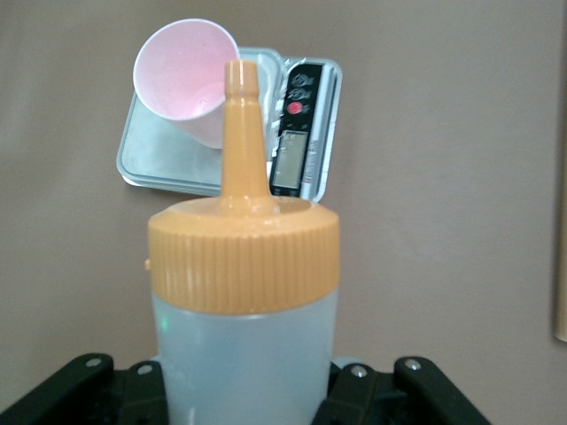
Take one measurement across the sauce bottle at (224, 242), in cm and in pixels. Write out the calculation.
Real span ~ 5.4 cm
Endpoints: (148, 242), (338, 242)
Apparent span = 338 - 148 = 190 px
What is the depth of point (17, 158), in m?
0.390
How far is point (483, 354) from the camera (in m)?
0.279
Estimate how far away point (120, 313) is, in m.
0.336
